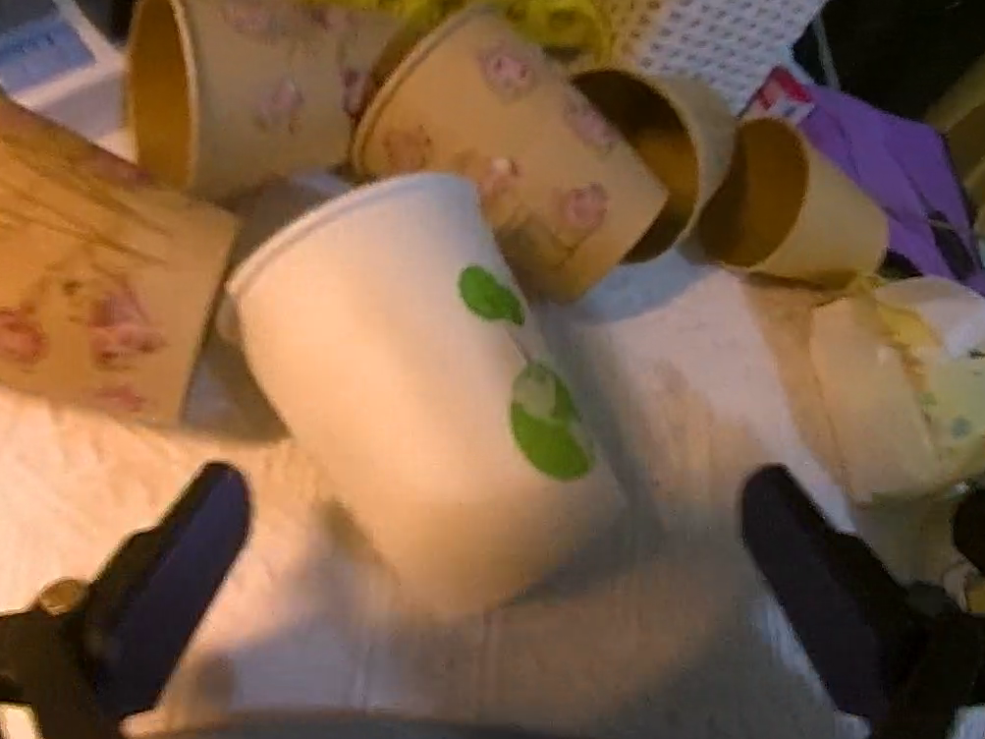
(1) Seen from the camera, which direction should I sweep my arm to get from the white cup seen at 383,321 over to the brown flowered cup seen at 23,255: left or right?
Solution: left
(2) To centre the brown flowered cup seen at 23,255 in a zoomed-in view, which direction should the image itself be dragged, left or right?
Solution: right
